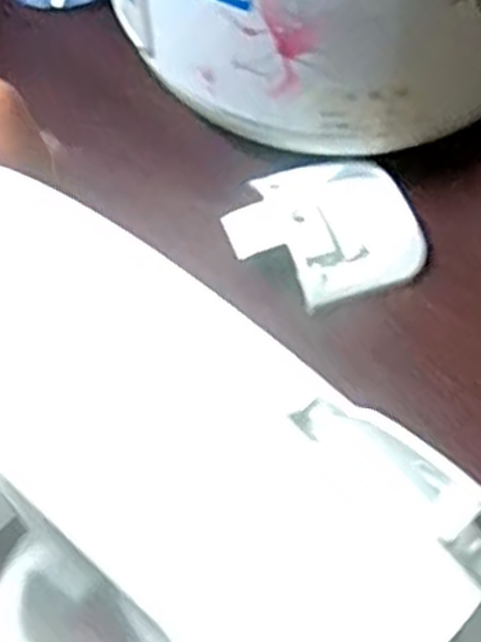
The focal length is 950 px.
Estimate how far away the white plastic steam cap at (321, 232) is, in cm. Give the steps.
Edge pixels: (237, 259), (409, 204)
Real size: about 7.8 cm
Size in pixels = sqrt((409 - 237)^2 + (259 - 204)^2) = 181 px
Depth = focal length * real size / size in pixels = 950 * 7.8 / 181 = 40.9 cm
